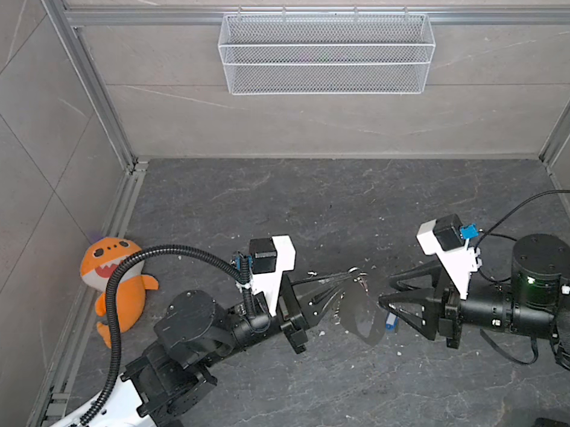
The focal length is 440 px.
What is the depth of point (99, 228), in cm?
114.7
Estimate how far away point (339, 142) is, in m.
1.203
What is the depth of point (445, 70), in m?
1.041
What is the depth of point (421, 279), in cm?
99.2
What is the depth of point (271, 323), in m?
0.524
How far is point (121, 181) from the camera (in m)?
1.253
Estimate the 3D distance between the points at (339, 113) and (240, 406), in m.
0.717
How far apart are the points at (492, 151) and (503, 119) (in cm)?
11.4
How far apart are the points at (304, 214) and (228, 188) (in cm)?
22.4
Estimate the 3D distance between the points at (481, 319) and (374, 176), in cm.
71.2
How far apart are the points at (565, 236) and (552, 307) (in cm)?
70.9
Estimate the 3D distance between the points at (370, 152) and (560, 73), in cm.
50.5
